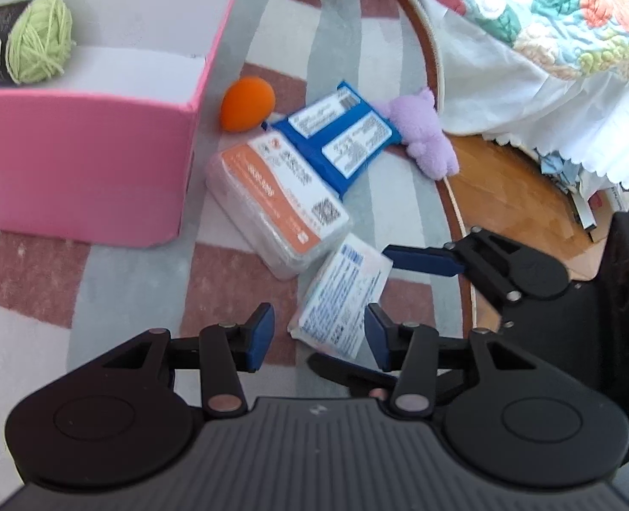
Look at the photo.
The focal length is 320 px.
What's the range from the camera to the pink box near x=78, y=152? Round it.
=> 9 cm
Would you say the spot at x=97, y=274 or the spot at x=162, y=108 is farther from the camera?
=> the spot at x=97, y=274
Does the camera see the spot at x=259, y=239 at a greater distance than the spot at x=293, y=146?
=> no
